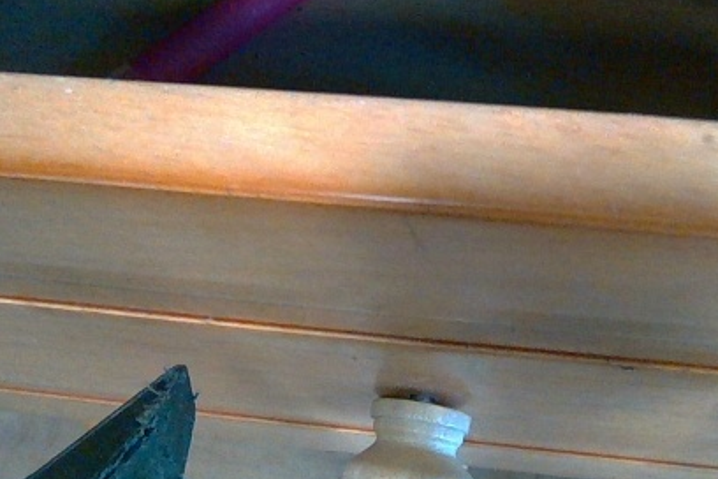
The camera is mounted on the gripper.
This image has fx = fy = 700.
Q: Along the gripper's own up/down axis, how far is the part-open drawer located at (409, 166) from the gripper's pointing line?
A: That's 40mm up, gripper frame.
Q: Along the gripper's own up/down axis, how far is the knob located at (410, 462) from the gripper's pointing line?
A: That's 21mm down, gripper frame.
Q: In this picture, how far from the camera is the part-open drawer located at (409, 166)?
A: Approximately 69mm.
